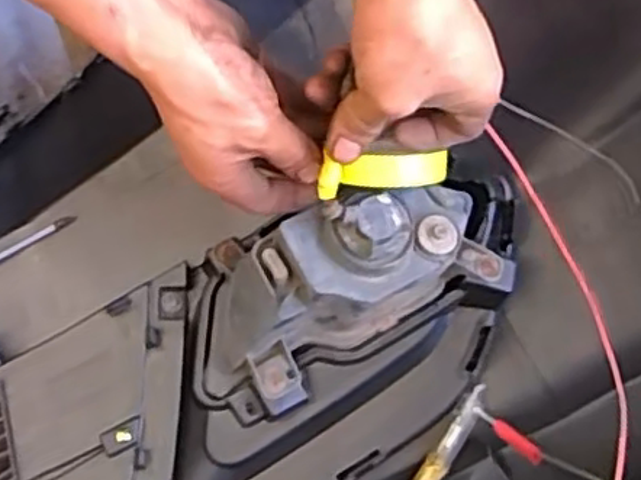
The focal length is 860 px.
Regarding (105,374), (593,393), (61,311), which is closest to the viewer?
(593,393)

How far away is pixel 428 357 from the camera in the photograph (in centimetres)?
57.3

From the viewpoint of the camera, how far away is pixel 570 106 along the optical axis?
57.4 cm

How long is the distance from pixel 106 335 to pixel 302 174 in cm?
21.4

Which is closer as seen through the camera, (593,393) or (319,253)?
(319,253)

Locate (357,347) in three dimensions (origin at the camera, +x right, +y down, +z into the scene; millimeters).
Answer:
(24, 69, 559)

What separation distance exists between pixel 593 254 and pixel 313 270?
194 millimetres

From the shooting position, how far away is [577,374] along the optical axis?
21.61 inches

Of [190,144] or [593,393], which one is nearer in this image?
[190,144]

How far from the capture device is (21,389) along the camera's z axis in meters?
0.60

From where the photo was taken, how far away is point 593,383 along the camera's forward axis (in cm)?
54.1

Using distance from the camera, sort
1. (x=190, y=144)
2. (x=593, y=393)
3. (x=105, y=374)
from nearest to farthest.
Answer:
(x=190, y=144) → (x=593, y=393) → (x=105, y=374)

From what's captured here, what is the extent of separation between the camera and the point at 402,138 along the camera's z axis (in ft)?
1.50

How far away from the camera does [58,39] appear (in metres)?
0.77

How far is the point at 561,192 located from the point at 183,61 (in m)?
0.29

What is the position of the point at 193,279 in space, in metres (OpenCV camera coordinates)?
(-0.091, 0.028, 0.616)

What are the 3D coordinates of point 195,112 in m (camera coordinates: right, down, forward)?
(-0.060, -0.061, 0.413)

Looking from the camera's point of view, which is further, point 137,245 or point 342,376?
point 137,245

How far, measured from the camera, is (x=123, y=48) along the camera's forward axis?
0.39m

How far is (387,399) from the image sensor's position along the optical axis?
1.880 feet

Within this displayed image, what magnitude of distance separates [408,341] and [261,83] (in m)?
0.21

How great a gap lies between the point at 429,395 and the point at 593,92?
225mm

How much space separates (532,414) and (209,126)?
0.29m
